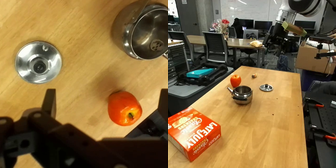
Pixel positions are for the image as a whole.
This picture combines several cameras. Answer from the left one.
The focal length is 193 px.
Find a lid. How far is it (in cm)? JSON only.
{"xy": [29, 48], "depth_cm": 37.6}
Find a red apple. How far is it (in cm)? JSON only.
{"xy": [123, 109], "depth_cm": 42.0}
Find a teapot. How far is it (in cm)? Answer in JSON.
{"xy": [126, 35], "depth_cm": 35.4}
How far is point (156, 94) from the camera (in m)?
0.532
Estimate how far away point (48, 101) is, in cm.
13.3
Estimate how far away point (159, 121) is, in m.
1.709
